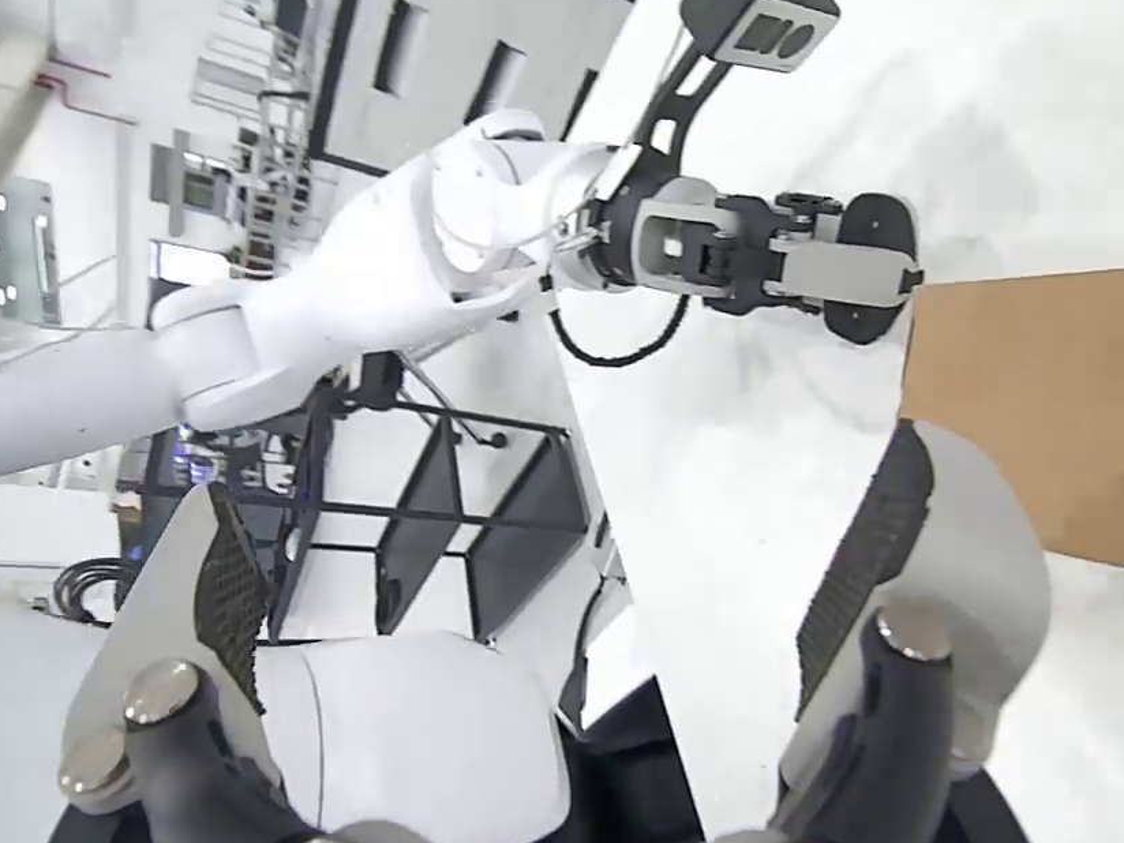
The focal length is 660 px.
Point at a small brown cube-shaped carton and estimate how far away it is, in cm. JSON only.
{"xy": [1112, 396], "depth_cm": 17.3}
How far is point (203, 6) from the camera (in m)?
4.71
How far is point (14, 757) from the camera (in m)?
0.33
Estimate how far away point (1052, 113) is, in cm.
27.1
